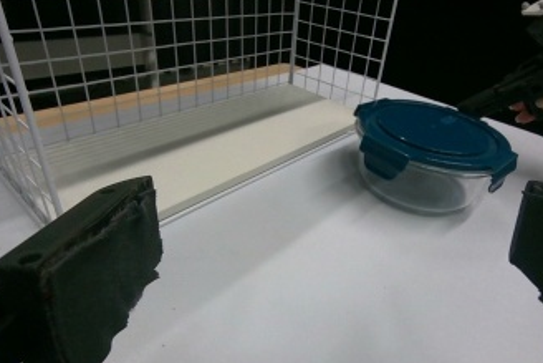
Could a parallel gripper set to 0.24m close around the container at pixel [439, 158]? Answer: yes
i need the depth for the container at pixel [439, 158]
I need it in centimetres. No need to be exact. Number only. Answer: 31
